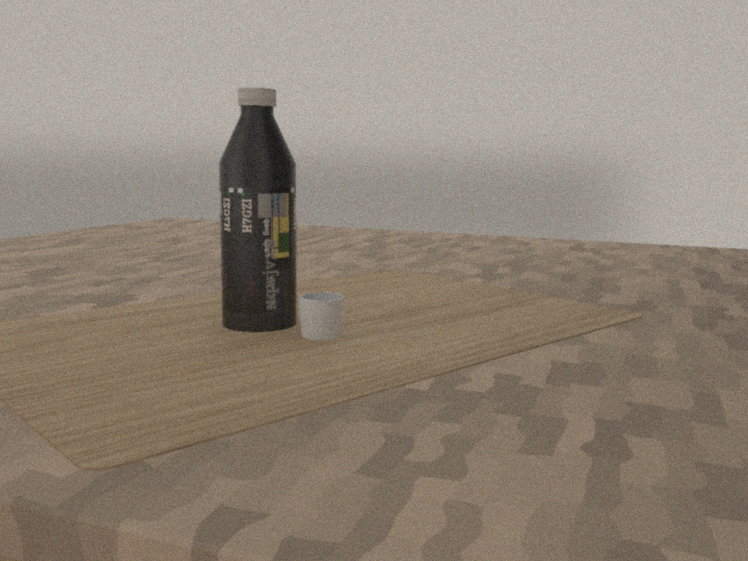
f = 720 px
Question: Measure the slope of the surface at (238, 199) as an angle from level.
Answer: Around 90 deg

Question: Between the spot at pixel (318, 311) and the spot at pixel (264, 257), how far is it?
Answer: Around 6.2 cm

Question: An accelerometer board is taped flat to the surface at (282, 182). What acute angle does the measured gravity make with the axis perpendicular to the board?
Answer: Around 90 deg

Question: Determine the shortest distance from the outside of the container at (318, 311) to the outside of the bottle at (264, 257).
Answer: Around 1.7 cm

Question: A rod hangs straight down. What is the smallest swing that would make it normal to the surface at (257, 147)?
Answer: Around 65 deg

